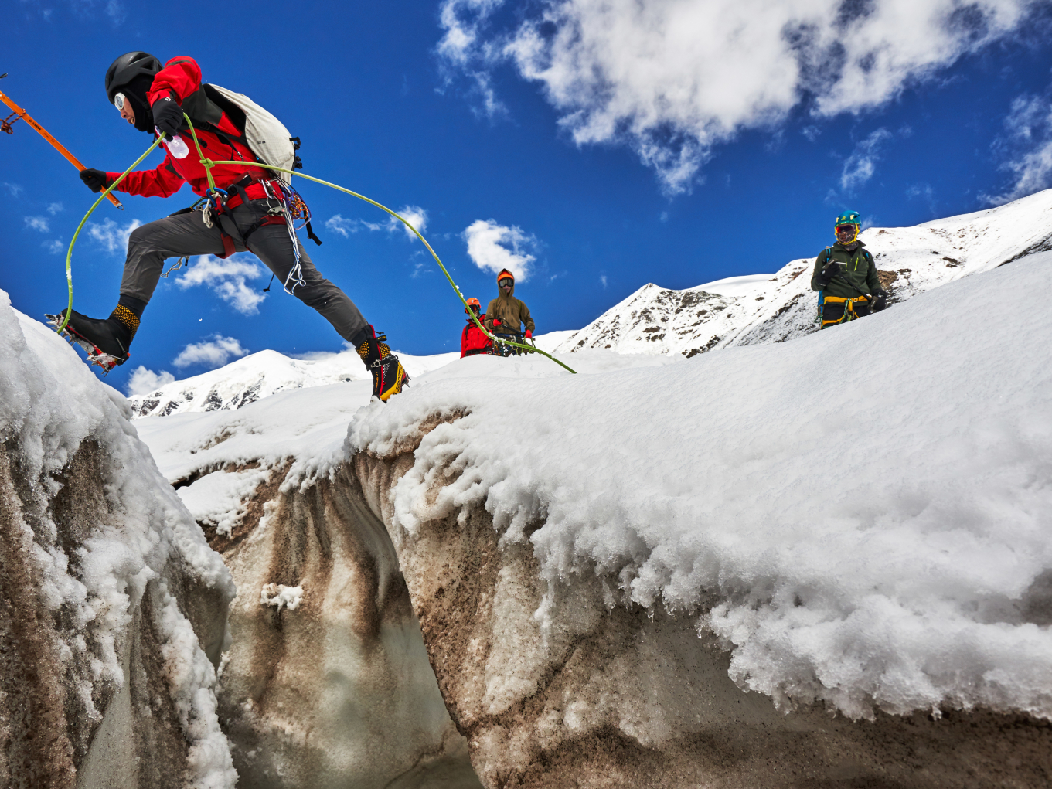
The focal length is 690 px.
Which object lies further away from the lens, the white backpack located at 259,130 or the orange ice axe located at 25,115?
The orange ice axe.
Is the gray climbing pants located at 256,242 less than 1 m away from where the picture was taken? Write 1 for yes and 0 for no.
0
The surface at 856,572 or the person in red jacket standing located at 213,216: which one is nearer the camera?
The surface at 856,572.
Is the distance from the camera to the surface at 1033,438 smaller than the distance from the camera to the surface at 334,607? Write 1 for yes and 0 for no.
1
how far away is the surface at 257,684 from the camera in this shot
I need it in meters.
2.72 m.
